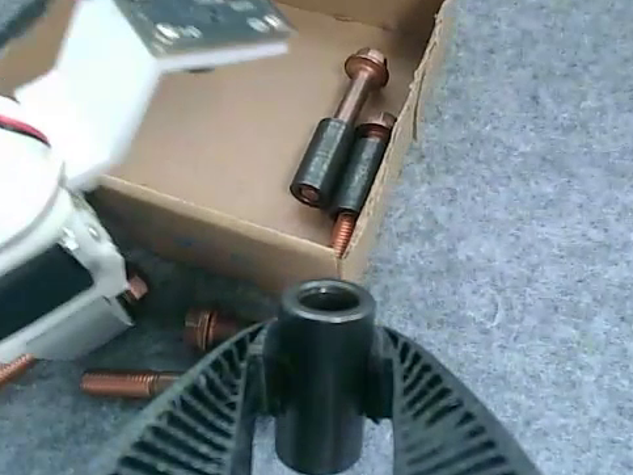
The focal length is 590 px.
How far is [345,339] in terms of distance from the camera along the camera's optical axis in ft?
0.36

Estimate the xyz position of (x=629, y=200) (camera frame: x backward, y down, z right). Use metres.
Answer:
(-0.234, -0.015, 0.128)

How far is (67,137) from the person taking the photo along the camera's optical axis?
0.15 metres

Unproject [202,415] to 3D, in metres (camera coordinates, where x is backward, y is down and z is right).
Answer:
(-0.097, 0.028, -0.018)

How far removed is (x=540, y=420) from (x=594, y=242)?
0.244 feet

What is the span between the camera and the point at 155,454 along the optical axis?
0.290 feet

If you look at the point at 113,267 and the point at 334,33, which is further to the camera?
the point at 334,33

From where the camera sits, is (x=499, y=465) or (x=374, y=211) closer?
(x=499, y=465)

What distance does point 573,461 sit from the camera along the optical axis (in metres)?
0.19

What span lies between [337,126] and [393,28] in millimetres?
73

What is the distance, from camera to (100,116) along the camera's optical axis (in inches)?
5.85

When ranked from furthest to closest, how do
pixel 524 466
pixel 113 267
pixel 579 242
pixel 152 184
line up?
pixel 152 184, pixel 579 242, pixel 113 267, pixel 524 466

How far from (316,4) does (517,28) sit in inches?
3.86

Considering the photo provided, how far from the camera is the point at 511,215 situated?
23.6 cm

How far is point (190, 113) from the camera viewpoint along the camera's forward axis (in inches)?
10.71

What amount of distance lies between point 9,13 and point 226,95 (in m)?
0.13

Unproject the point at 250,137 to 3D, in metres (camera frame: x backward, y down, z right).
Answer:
(-0.263, -0.044, -0.029)

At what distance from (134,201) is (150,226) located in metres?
0.02

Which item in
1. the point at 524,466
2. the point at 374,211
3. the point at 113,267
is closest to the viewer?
the point at 524,466

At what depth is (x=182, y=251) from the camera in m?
0.23

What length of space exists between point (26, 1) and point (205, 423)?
0.994ft

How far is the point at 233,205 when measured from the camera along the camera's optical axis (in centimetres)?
24.9

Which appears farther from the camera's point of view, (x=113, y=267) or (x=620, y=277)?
(x=620, y=277)
